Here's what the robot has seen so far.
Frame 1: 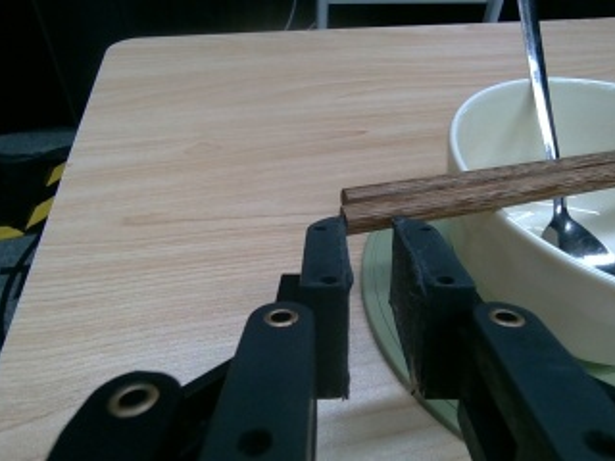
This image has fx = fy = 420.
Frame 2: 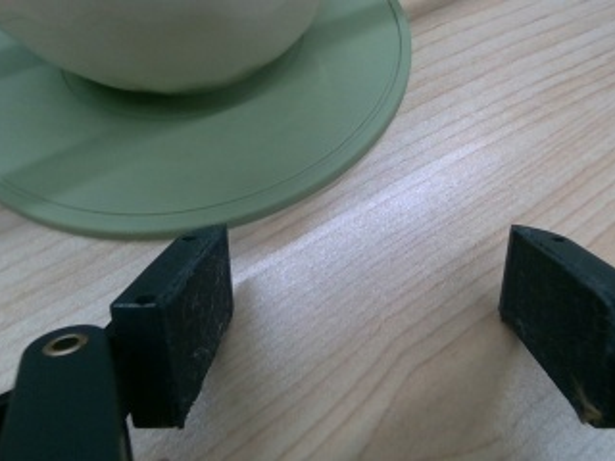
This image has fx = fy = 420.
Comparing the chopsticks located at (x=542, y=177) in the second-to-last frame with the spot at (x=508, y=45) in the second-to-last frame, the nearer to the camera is the chopsticks located at (x=542, y=177) in the second-to-last frame.
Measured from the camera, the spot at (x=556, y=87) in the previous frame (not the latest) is 17.4 centimeters away.
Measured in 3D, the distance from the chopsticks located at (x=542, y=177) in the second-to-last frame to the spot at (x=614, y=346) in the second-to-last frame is 4.8 centimeters.
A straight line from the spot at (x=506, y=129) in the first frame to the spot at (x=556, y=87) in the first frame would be 2.7 centimeters long.
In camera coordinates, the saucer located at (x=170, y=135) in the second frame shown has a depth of 12.9 centimeters.
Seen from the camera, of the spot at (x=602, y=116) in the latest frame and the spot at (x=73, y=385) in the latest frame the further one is the spot at (x=602, y=116) in the latest frame.
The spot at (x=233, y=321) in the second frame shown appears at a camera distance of 10.4 centimeters.
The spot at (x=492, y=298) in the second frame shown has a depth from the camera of 10.4 centimeters.
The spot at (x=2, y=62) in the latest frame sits 14.7 centimeters from the camera.
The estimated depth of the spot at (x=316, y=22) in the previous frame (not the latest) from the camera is 166.5 centimeters.
